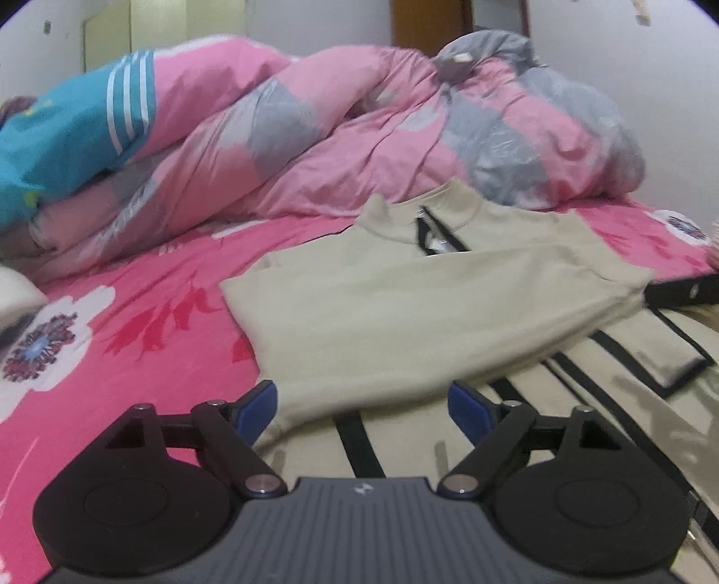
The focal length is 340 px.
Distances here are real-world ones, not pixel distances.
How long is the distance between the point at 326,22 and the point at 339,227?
7.418 feet

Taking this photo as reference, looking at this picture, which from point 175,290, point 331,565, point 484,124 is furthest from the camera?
point 484,124

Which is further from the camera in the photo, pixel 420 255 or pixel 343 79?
pixel 343 79

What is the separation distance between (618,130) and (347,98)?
1.884 ft

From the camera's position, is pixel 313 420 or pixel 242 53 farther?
pixel 242 53

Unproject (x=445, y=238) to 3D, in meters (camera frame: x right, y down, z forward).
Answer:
(0.106, -0.088, 0.409)

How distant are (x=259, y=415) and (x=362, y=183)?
1.452 feet

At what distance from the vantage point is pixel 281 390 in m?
0.20

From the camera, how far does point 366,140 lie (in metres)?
0.52

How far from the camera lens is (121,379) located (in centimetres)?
23.4

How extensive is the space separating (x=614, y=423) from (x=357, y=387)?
6.79 inches

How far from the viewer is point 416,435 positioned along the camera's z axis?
0.19 meters

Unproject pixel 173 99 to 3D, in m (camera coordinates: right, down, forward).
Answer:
(-0.278, -0.307, 0.365)

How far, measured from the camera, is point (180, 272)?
0.39 metres

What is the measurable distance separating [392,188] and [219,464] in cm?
47.9

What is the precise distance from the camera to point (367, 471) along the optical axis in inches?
6.60

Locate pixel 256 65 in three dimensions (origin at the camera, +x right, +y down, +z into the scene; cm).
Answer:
(-19.3, -44.5, 47.3)

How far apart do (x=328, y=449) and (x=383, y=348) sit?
8.1cm

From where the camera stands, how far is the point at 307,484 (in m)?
0.06

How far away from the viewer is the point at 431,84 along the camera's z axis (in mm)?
645

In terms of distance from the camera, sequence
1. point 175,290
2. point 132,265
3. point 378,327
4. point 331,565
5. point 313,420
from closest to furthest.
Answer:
point 331,565 → point 313,420 → point 378,327 → point 175,290 → point 132,265

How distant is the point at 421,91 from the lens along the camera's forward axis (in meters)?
0.64

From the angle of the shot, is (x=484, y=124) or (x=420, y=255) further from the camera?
(x=484, y=124)
